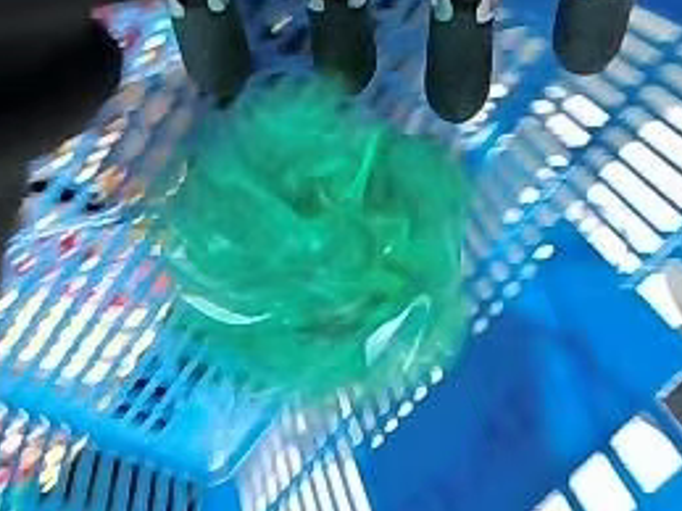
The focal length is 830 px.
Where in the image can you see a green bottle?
(312,243)

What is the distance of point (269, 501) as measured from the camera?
39.8cm

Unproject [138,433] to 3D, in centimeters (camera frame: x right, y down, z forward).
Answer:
(-9.9, 8.7, 40.1)

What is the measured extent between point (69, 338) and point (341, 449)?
0.419 feet

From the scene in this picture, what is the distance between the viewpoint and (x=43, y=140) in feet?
0.233

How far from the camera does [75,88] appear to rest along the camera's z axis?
2.81 inches

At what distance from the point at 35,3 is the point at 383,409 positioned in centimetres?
31.6

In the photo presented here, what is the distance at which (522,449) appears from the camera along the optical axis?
278 mm

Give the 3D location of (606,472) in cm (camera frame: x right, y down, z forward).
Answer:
(7.9, 6.5, 24.6)

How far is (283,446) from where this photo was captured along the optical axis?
405mm

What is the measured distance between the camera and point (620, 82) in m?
0.312

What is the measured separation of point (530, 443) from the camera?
27.7 centimetres

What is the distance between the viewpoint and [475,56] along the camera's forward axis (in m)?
0.186
